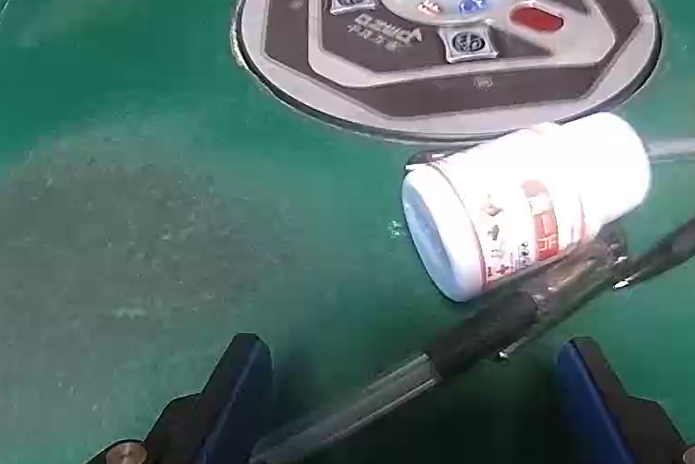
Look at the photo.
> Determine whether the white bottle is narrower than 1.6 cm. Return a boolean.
False
